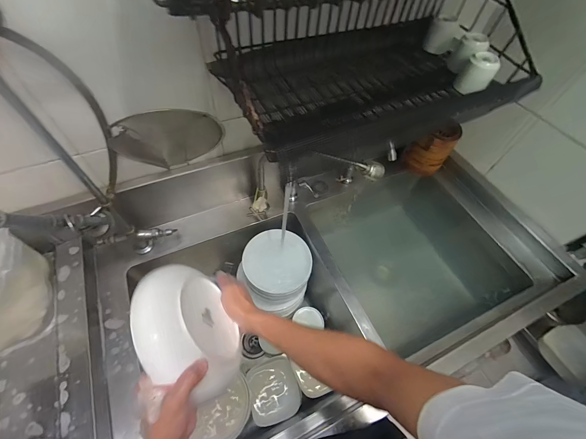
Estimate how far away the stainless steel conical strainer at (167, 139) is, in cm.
60.1
